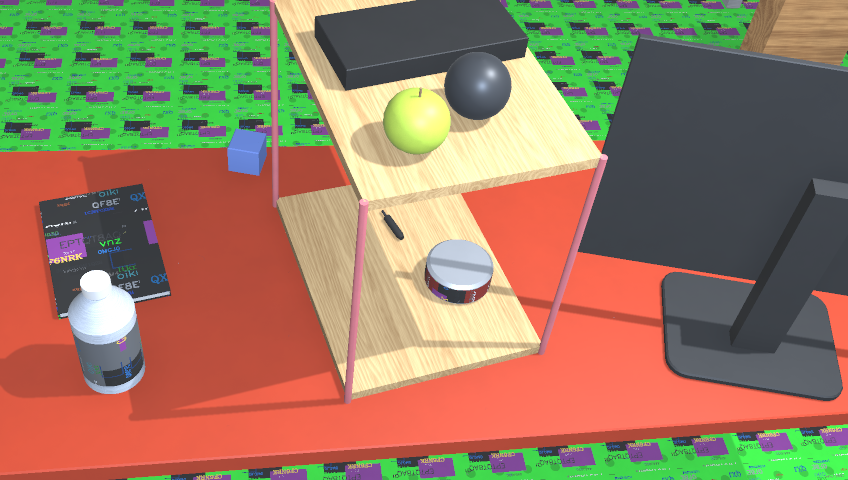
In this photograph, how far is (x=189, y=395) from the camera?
1113 millimetres

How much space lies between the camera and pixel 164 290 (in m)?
1.20

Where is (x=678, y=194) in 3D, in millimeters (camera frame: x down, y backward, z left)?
(-51, -1093, -284)

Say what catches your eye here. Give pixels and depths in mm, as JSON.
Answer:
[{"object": "ball", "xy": [477, 85], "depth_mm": 938}, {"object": "can", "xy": [458, 271], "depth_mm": 1218}]

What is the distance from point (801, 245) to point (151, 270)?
76.9 cm

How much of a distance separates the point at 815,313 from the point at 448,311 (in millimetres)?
486

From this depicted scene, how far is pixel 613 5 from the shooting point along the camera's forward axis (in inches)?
127.85

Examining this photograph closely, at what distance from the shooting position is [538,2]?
126.51 inches

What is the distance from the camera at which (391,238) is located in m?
1.29

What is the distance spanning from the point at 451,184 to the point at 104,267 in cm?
52.0

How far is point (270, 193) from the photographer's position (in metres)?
1.34

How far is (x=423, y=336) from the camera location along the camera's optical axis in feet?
3.90

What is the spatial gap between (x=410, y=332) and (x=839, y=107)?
1.767 ft

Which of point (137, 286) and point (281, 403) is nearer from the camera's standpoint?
point (281, 403)

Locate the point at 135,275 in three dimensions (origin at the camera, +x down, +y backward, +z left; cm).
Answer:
(4.4, -120.9, 35.6)

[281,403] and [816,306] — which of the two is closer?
[281,403]

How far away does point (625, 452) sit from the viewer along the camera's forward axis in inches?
82.06
